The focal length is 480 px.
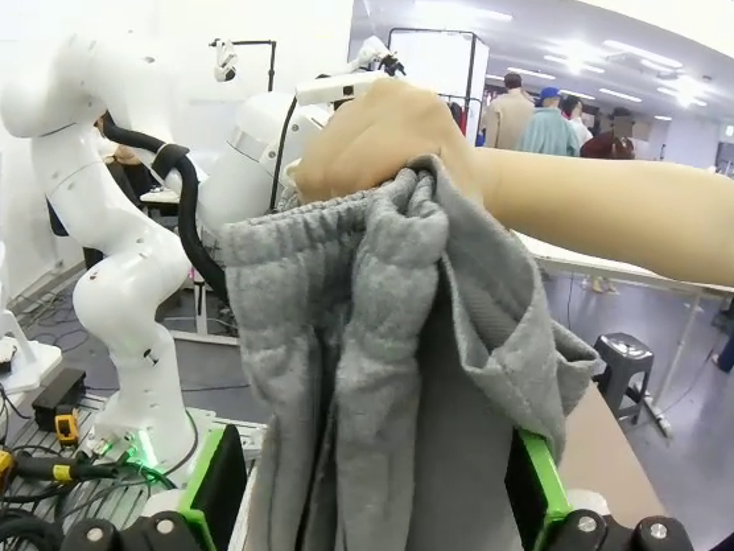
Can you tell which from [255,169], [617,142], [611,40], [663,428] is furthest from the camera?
[611,40]

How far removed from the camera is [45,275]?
2893mm

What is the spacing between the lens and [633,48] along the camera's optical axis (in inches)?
172.94

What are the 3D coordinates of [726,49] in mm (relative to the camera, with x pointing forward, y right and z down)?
(3196, 3329, -2191)

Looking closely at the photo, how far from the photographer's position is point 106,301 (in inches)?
22.81

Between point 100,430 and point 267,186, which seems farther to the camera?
point 100,430

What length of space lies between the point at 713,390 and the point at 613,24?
3.46m

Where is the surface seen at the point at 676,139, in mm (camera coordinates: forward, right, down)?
(5873, 4567, -2099)

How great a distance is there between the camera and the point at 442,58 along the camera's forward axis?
4.39 metres

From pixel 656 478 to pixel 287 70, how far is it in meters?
3.87

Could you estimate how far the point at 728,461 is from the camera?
1838 mm

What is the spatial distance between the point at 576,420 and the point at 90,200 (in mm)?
865

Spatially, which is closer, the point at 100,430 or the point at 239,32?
the point at 100,430

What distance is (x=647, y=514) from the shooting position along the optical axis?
0.55 meters

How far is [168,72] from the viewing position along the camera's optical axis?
53.0cm

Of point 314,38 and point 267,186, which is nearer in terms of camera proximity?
point 267,186

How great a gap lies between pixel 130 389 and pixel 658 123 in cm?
740.3

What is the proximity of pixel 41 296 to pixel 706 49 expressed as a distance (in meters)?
6.04

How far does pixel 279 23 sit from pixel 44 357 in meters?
3.54

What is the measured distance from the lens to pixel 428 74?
4.49 m

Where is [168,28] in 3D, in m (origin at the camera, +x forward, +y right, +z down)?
(3.548, -1.731, -2.174)

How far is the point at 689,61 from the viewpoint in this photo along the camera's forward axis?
404.7cm

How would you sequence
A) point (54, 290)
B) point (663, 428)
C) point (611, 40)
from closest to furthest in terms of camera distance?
point (663, 428) → point (54, 290) → point (611, 40)
